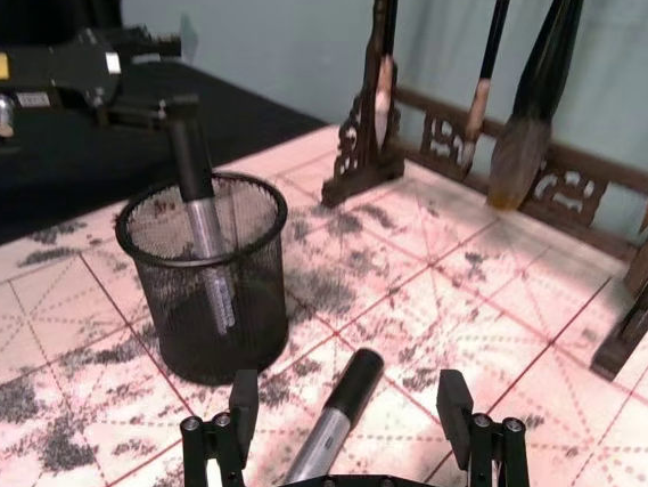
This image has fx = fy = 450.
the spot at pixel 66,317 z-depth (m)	0.310
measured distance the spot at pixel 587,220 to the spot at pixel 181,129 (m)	0.261
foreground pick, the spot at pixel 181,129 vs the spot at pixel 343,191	spot at pixel 181,129
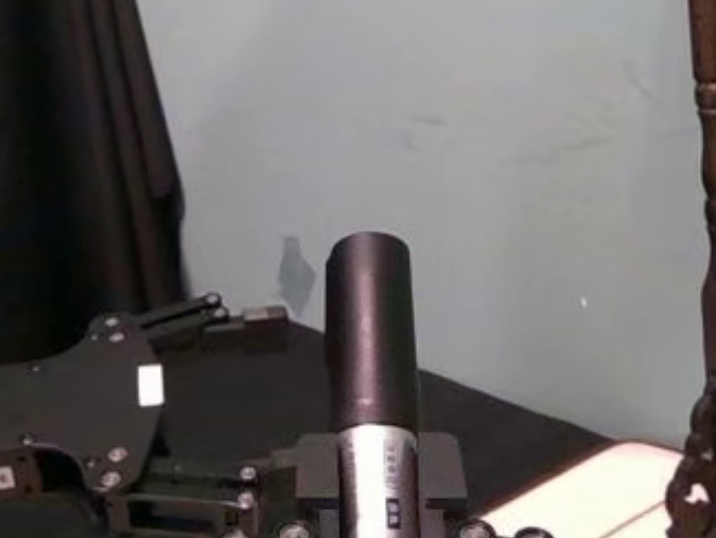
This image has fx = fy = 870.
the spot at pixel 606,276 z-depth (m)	0.487
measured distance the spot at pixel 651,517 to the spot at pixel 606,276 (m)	0.129
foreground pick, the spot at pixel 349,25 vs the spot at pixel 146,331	spot at pixel 146,331
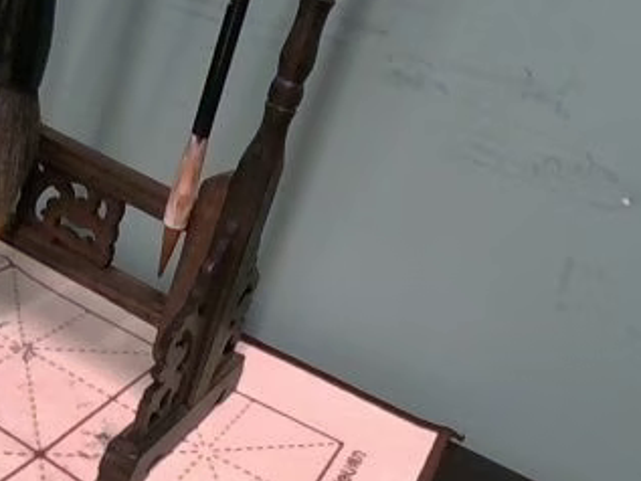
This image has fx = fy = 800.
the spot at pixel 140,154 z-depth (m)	0.449
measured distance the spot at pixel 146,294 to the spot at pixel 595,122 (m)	0.218
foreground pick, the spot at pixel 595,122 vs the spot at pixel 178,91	spot at pixel 595,122
